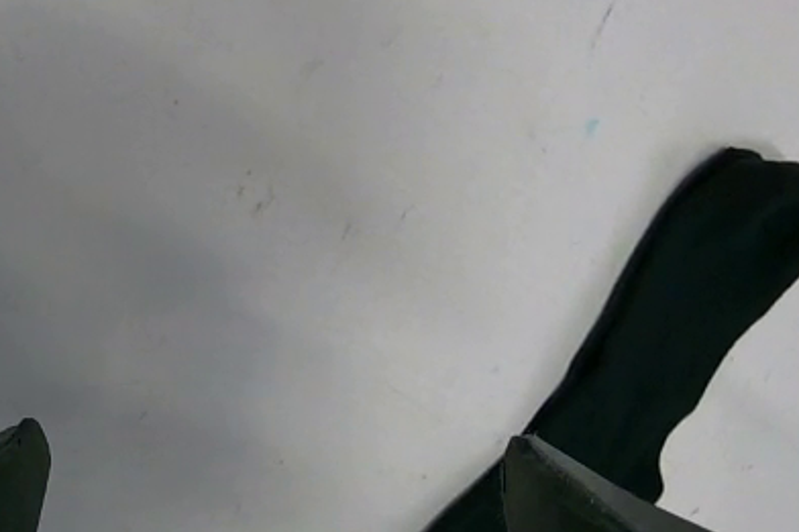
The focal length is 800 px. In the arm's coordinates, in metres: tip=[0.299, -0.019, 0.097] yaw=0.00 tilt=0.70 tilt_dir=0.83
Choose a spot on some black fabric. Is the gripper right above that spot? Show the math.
Black fabric: at (736, 235)
Spot straight below the gripper: (128, 312)
Offset right in the image ≈ 0.252 m
Offset up in the image ≈ -0.004 m
Image right, in the arm's axes = (cos(yaw), sin(yaw)) = (cos(0.00), sin(0.00)) = (1.000, 0.000)
Image up, in the arm's axes = (-sin(yaw), cos(yaw)) = (0.000, 1.000)
Move = offset right × image right + offset up × image up = 0.252 × (1.000, 0.000) + (-0.004) × (0.000, 1.000) = (0.252, -0.004) m
Target = tip + move = (0.299, -0.019) + (0.252, -0.004) = (0.551, -0.023) m
Distance to move = √(0.252² + (-0.004)²) = 0.252 m
Lined up (within 0.02 m)? 0.252 ≥ 0.02, so no
